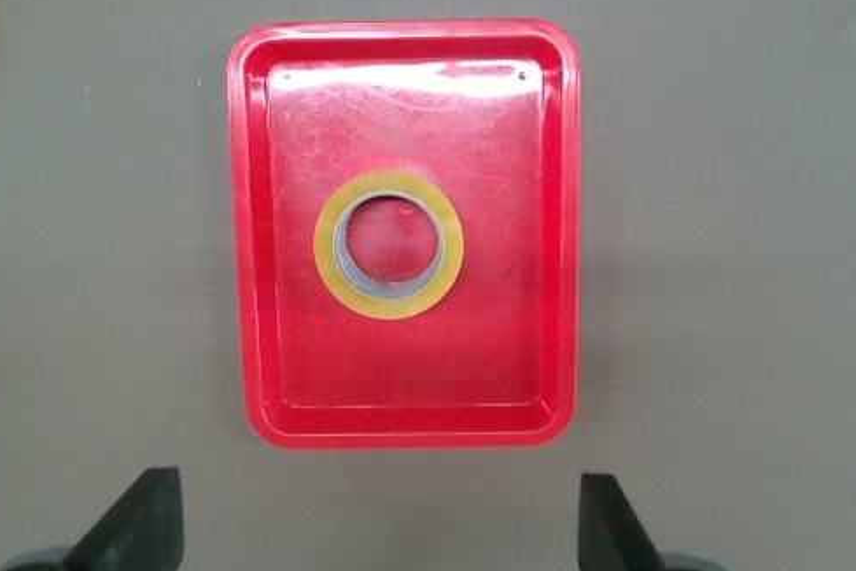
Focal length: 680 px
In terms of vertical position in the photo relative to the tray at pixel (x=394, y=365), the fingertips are further down.
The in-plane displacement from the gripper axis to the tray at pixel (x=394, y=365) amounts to 1.6 cm left and 8.7 cm down.
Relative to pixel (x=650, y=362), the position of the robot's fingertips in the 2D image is lower.
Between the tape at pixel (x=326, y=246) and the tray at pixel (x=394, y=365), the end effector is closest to the tape.
